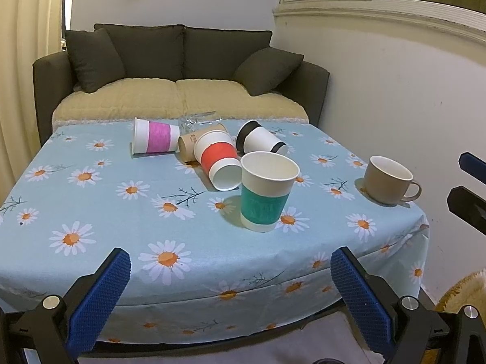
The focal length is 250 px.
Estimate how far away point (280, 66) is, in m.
1.14
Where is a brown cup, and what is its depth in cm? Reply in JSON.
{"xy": [186, 142], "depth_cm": 45.0}
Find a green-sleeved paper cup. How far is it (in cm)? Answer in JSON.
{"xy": [267, 173], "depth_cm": 30.6}
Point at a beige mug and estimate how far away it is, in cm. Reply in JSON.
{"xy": [387, 179], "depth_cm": 39.9}
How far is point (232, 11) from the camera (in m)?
1.38
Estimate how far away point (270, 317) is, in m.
0.40
